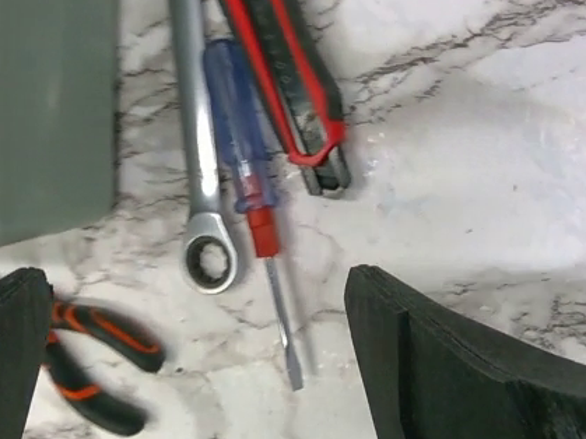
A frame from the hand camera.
the silver wrench located at (195, 136) fingertip range	13.5 cm.
end effector lateral offset to the blue screwdriver located at (235, 136)	1.4 cm to the right.
the blue screwdriver located at (235, 136) approach-axis distance ahead of gripper	11.0 cm.
